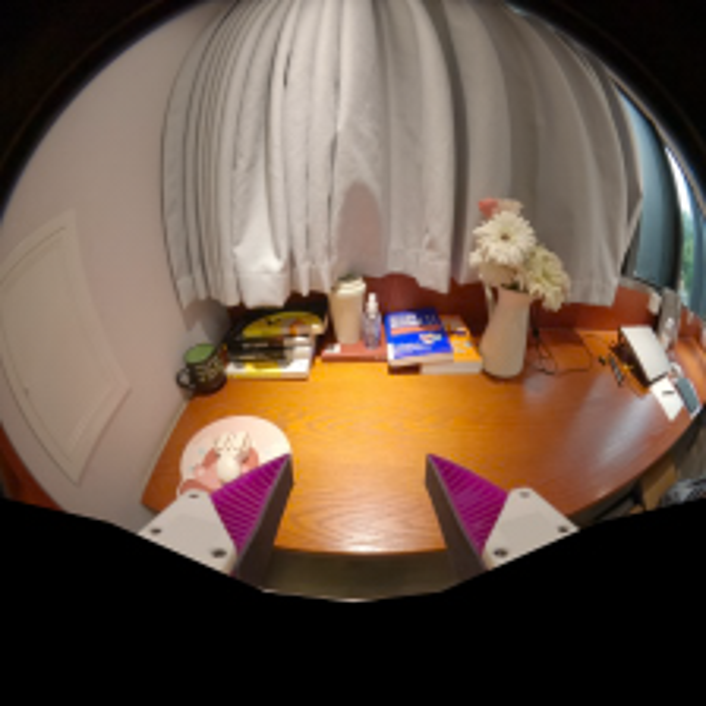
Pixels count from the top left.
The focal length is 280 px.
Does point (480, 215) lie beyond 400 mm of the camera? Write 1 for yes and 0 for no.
1
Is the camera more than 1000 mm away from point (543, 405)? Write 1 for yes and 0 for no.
0
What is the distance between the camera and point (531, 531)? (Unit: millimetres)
64 mm from the camera.
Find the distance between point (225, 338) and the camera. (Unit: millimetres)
Looks like 670 mm.
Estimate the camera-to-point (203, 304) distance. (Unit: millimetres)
649 mm or so.
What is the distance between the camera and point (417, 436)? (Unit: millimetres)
About 481 mm from the camera.
